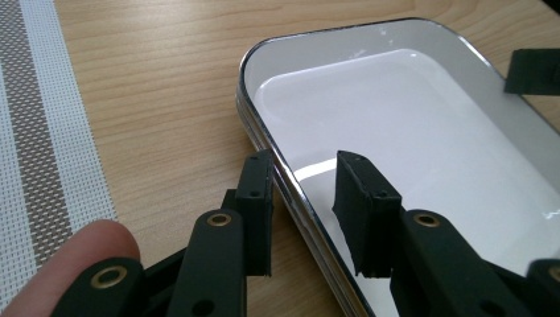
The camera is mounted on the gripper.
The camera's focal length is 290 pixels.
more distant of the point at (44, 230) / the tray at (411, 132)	The tray at (411, 132)
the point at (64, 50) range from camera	5.4 inches
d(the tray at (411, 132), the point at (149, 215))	5.4 inches
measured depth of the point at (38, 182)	4.2 inches
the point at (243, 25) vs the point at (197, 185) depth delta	2.3 inches
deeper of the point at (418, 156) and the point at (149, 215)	The point at (418, 156)
